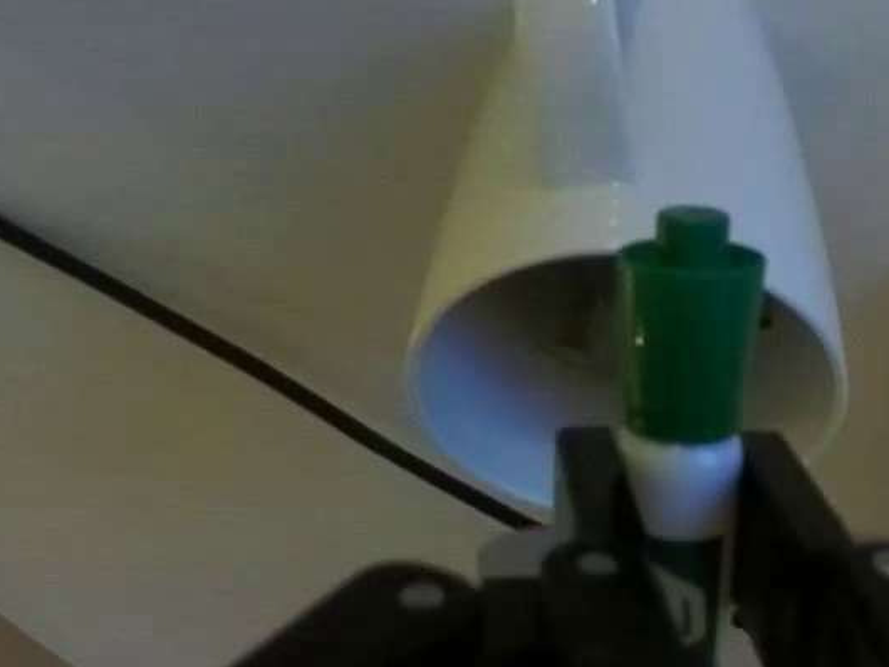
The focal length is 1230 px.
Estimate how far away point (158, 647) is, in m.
0.59
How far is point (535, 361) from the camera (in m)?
0.28
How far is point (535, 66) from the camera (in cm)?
20.7
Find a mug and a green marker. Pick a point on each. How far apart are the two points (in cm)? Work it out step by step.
Mug: pixel (638, 113), depth ≈ 23.0 cm
Green marker: pixel (690, 277), depth ≈ 14.7 cm
Gap across the image ≈ 3.6 cm
Depth gap = 23.0 − 14.7 = 8.3 cm
Distance = √(gap across the image² + depth gap²) = √(3.6² + 8.3²) = 9.0 cm
